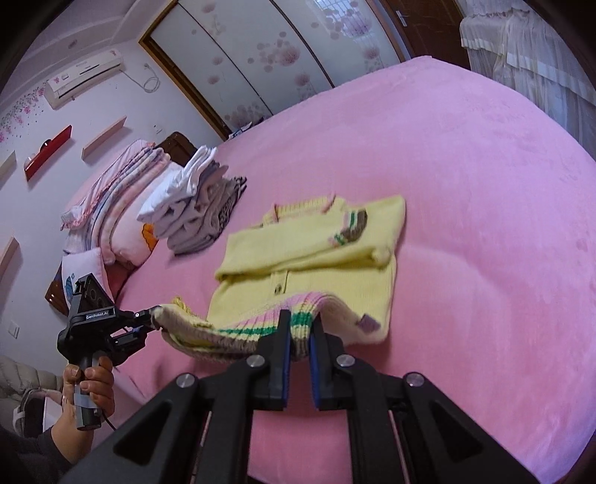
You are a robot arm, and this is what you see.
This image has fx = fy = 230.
- Estimate the camera's range to pixel 445,198.
- 0.26 m.
- Which lies at the greater depth: pixel 333,153 or pixel 421,416?
- Pixel 333,153.
- Looking at this photo, is pixel 233,153 or pixel 282,218 farther from where the picture was taken?
- Pixel 233,153.
- Estimate the distance from the camera to pixel 181,362.
- 0.35 m.
- How far from the camera would you say pixel 350,129 is?
- 0.56 m.
- How far is pixel 282,218 from pixel 233,153?
- 1.03 m.
